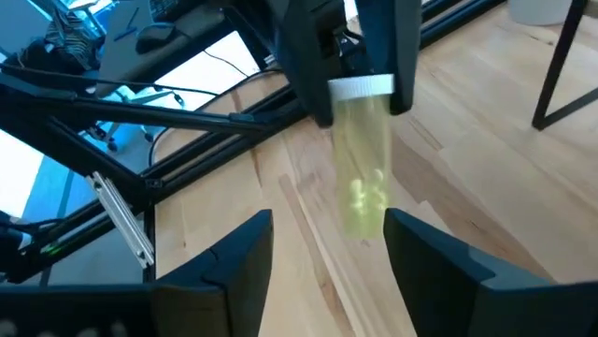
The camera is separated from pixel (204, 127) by 430 mm.
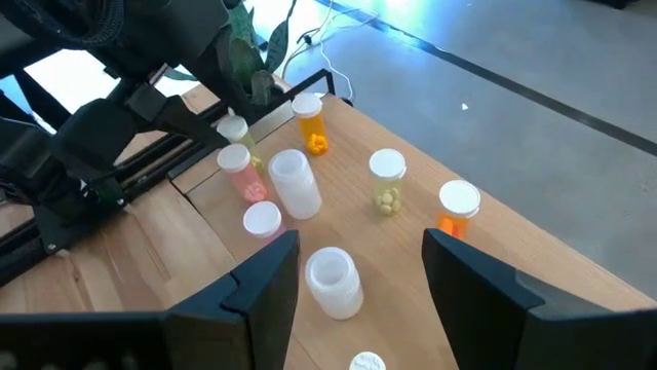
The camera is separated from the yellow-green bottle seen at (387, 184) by 252 mm.
